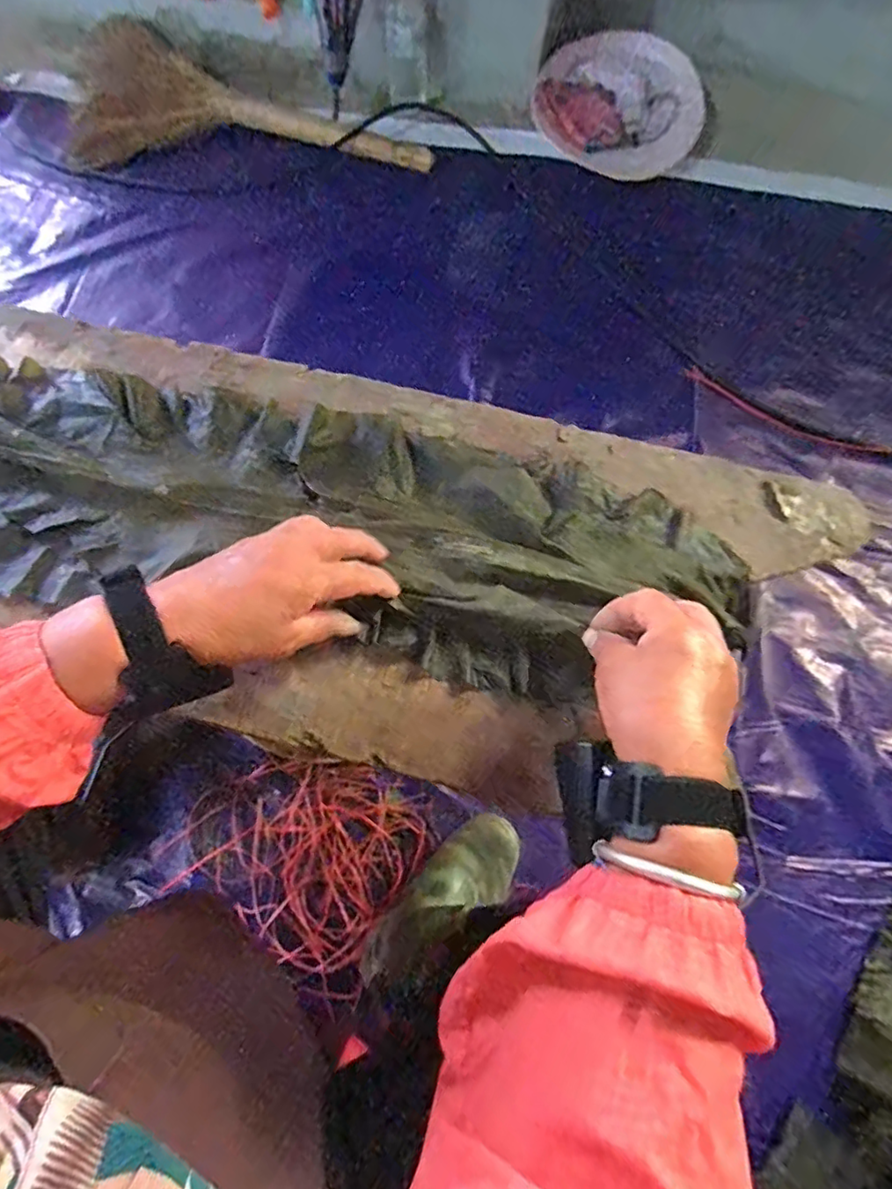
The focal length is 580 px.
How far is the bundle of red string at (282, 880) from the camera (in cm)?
72.2
